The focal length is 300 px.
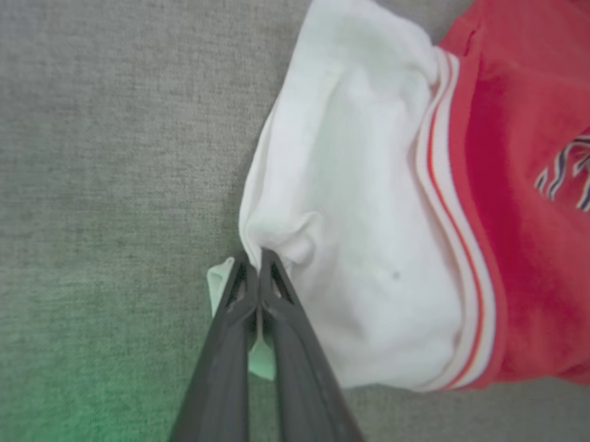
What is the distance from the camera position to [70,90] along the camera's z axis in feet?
0.283

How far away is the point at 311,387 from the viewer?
0.196 feet

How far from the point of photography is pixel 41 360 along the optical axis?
72 millimetres

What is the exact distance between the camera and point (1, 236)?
0.073 metres

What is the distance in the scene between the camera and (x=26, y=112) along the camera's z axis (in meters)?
0.081

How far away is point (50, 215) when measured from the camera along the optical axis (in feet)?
0.257

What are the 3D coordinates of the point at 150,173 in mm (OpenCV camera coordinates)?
(-45, -15, 91)

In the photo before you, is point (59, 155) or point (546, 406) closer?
point (59, 155)

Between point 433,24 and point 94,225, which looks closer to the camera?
point 94,225

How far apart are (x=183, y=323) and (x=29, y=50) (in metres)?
0.099

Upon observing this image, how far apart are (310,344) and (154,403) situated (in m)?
0.054

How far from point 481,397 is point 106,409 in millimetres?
144

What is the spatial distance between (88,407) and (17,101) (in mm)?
93

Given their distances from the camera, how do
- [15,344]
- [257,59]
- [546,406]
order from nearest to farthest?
1. [15,344]
2. [257,59]
3. [546,406]

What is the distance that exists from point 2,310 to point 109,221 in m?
0.037

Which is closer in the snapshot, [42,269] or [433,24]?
[42,269]

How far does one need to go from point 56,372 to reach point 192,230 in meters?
0.055

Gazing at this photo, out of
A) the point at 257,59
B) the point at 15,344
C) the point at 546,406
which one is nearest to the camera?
the point at 15,344

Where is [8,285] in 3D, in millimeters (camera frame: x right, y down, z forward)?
(-79, 18, 72)

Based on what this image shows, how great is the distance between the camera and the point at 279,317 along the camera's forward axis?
74mm

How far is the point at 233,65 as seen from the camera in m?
0.108

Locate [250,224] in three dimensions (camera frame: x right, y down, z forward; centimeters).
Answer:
(-1.4, 0.1, 9.6)

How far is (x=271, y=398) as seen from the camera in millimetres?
95
